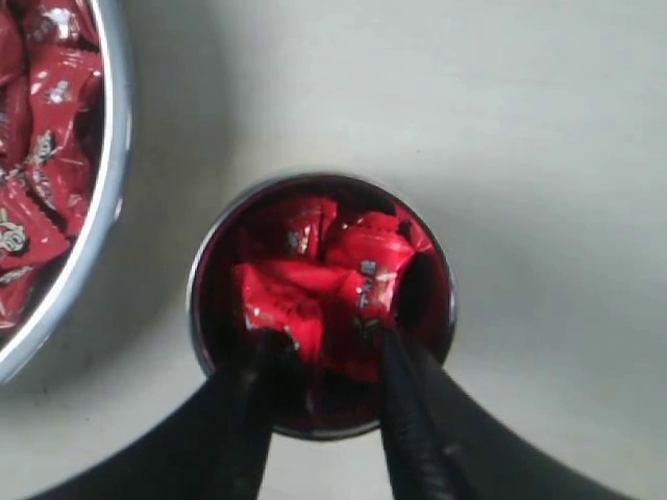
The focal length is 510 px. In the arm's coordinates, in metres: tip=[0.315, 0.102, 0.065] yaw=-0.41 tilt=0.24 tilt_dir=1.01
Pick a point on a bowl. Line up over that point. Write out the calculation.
Bowl: at (45, 315)
Going straight down, the gripper lands at: (327, 351)
Error right in the image ≈ -0.085 m
Error up in the image ≈ -0.002 m
Image right, in the arm's axes = (cos(yaw), sin(yaw)) = (cos(-0.41), sin(-0.41)) = (0.917, -0.399)
Image up, in the arm's axes = (-sin(yaw), cos(yaw)) = (0.399, 0.917)
Move = error right · image right + error up · image up = -0.085 · (0.917, -0.399) + (-0.002) · (0.399, 0.917) = (-0.079, 0.032) m
Target = tip + move = (0.315, 0.102) + (-0.079, 0.032) = (0.236, 0.134) m
Distance to move = √((-0.079)² + 0.032²) = 0.085 m
Lined up already (within 0.02 m)? 0.085 ≥ 0.02, so no
